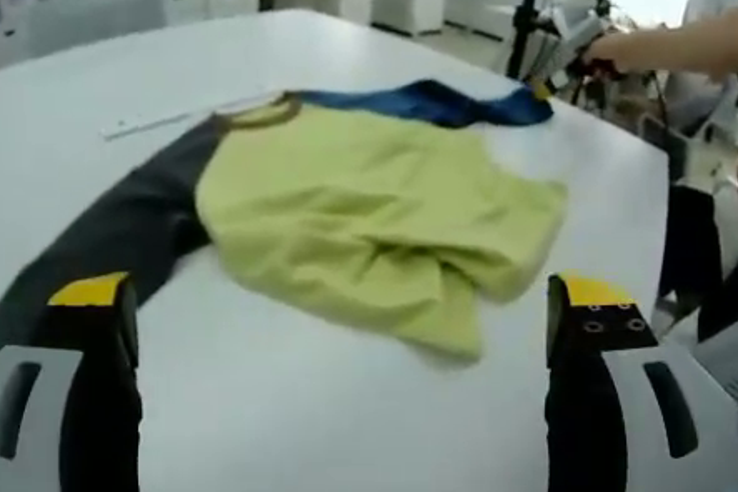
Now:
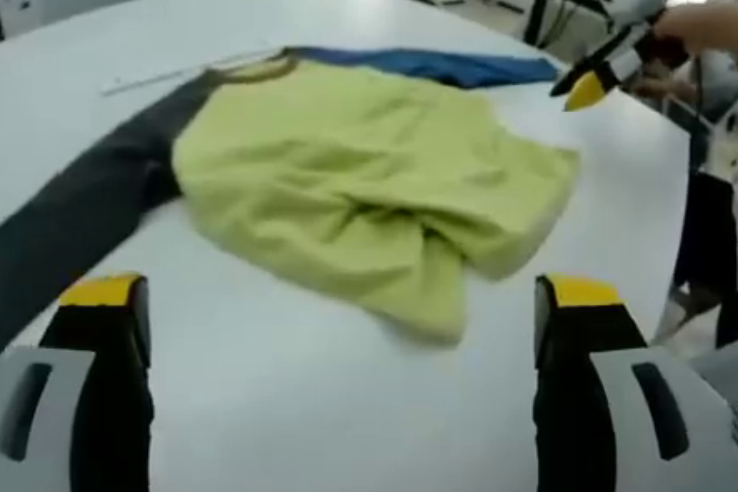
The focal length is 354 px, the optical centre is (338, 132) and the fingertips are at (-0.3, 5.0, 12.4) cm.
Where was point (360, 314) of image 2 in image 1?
[393, 344]
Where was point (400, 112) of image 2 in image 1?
[403, 156]
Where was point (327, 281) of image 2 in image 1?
[361, 317]
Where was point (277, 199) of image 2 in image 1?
[308, 244]
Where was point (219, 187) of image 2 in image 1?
[250, 235]
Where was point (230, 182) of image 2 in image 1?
[261, 230]
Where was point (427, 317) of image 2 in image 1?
[451, 339]
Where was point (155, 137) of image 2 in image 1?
[174, 185]
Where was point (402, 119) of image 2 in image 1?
[406, 163]
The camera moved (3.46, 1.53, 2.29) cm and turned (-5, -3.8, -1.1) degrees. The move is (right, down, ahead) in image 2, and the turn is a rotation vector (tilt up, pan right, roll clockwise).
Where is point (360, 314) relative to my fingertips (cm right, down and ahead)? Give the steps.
In image 1: (393, 344)
Lens distortion: too large to triangulate
Depth ≈ 19.2 cm
Right of the camera ≈ 1.3 cm
Down from the camera ≈ 10.9 cm
Offset = (right, down, depth) − fingertips = (1.3, 10.9, 19.2) − (-0.3, 5.0, 12.4) = (1.6, 5.9, 6.8) cm
Between the fingers? no
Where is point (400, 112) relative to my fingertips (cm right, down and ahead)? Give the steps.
In image 1: (403, 156)
Lens distortion: small
With the camera's turn undone = (403, 156) rotated by (5, 3.8, 1.1) degrees = (427, 127)
Parallax in x = 427 − 400 = 27 px
Pixels from centre = 427 − 338 = 89 px
Depth = (focal length × move right − pixels from centre × move ahead) ÷ parallax = (354 × 3.46 − 89 × 2.29) ÷ 27 = (1224.84 − 203.81) ÷ 27 = 1021.03 ÷ 27 = 37.8 cm
Right of the camera = (x − centre x) × depth ÷ focal length = (400 − 338) × 37.8 ÷ 354 = 6.6 cm
Down from the camera = (y − centre y) × depth ÷ focal length = (112 − 132) × 37.8 ÷ 354 = -2.1 cm
Offset = (right, down, depth) − fingertips = (6.6, -2.1, 37.8) − (-0.3, 5.0, 12.4) = (6.9, -7.1, 25.4) cm
Between the fingers? no
